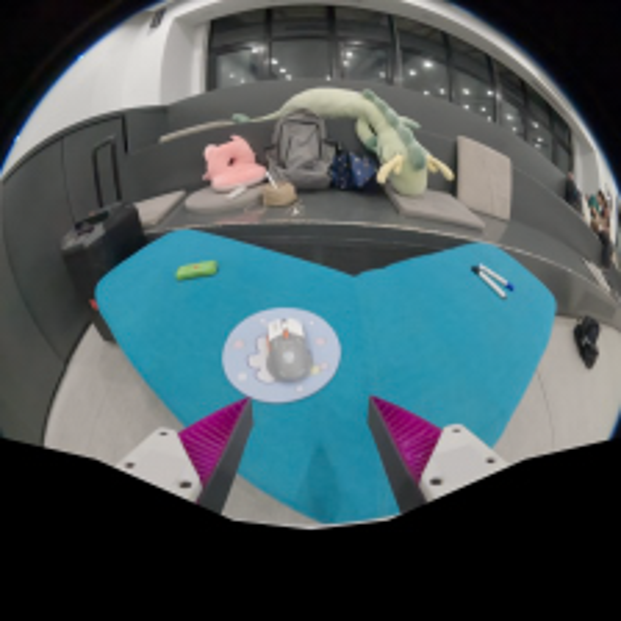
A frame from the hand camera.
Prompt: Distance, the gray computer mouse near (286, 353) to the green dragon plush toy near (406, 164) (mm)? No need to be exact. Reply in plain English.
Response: Just about 987 millimeters.

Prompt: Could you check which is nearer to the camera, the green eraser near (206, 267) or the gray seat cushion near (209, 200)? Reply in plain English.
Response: The green eraser is the nearer one.

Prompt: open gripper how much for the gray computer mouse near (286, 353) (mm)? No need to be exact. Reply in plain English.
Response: 63 millimeters

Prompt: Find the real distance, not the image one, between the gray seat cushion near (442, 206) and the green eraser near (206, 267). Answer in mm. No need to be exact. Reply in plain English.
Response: The distance is about 1059 millimeters.

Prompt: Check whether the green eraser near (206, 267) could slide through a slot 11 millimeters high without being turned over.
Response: No.

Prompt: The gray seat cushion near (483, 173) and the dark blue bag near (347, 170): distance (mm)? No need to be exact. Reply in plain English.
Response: About 888 millimeters apart.

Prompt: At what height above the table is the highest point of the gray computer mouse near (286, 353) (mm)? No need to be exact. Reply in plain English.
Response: Its top is 46 millimeters up.

